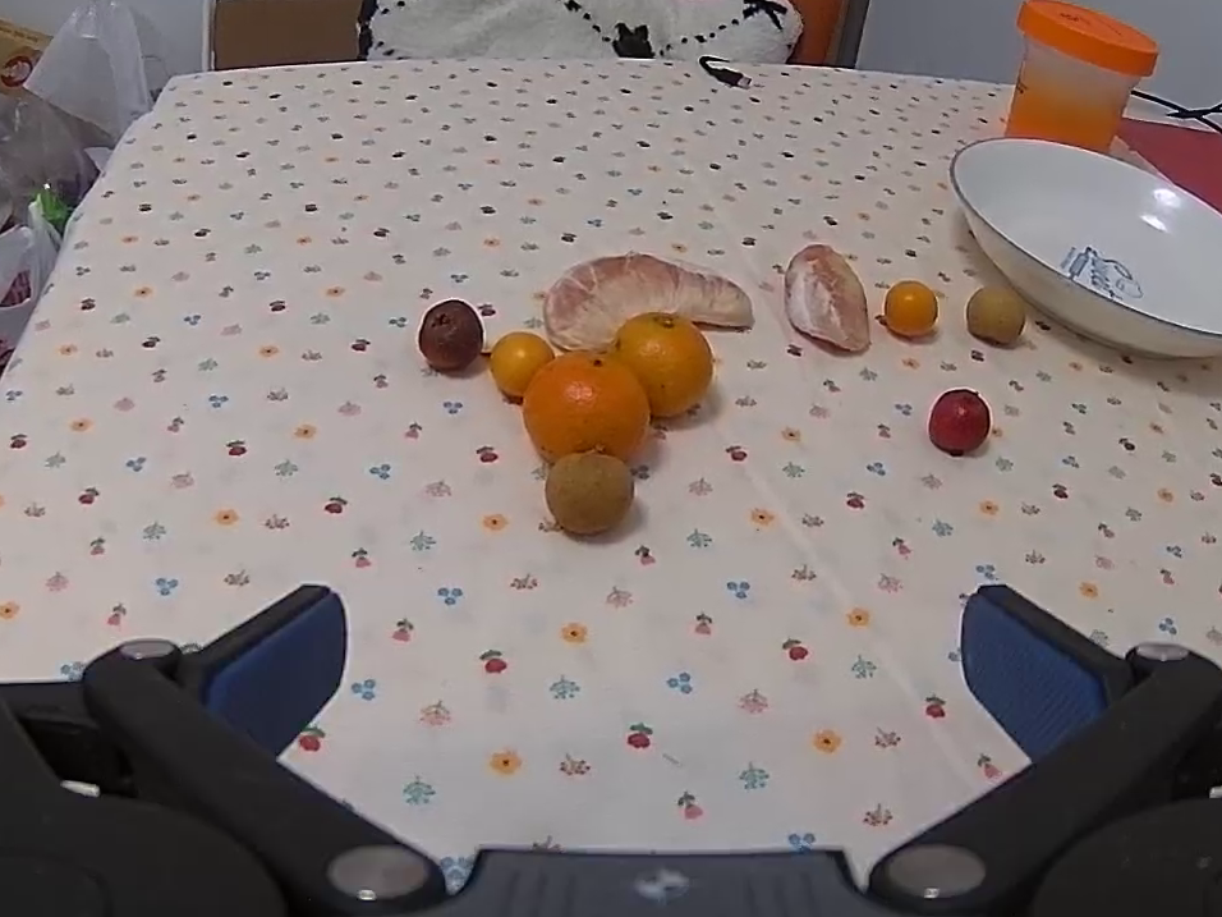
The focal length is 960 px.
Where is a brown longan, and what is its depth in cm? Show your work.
Position in the image: (589, 494)
Opposite edges: (545, 494), (633, 494)
Apparent size = 633 − 545 = 88 px
Physical size ≈ 2.7 cm
Distance from the camera = focal length × physical size ÷ apparent size = 960 × 2.7 ÷ 88 = 29.5 cm
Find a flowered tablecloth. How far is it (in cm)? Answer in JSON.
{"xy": [440, 155], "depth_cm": 49.3}
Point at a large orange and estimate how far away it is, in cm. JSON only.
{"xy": [587, 407], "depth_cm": 30.2}
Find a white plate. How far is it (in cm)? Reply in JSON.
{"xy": [1181, 232], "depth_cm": 50.4}
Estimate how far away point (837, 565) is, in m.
0.299
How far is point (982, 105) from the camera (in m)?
0.683
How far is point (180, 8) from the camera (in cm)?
153.7
